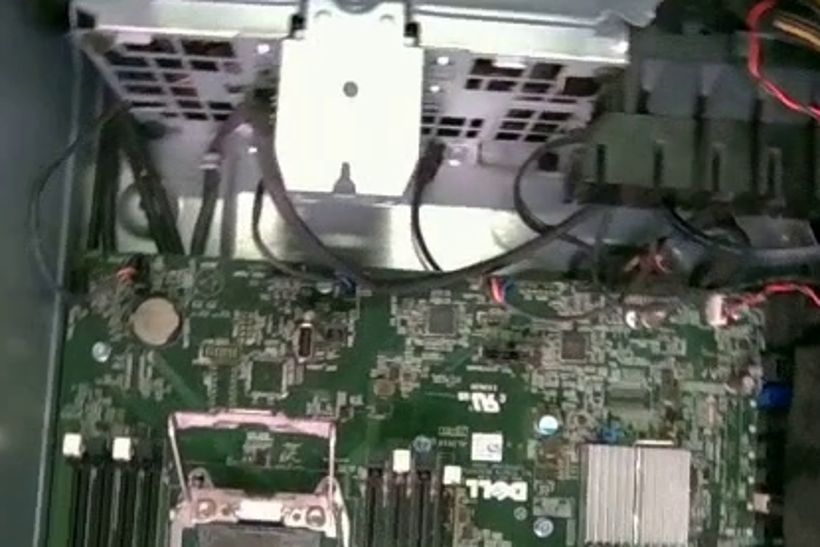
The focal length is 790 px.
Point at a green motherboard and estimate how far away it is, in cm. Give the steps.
Pixel: (261, 423)
Opposite edges: (51, 506), (752, 518)
Size in pixels = √((752 - 51)² + (518 - 506)²) = 701 px
True size ≈ 30.1 cm
Depth = focal length · true size / size in pixels = 790 · 30.1 / 701 = 33.9 cm
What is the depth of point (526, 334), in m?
0.342
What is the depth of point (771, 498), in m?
0.329
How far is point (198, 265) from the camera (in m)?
0.343
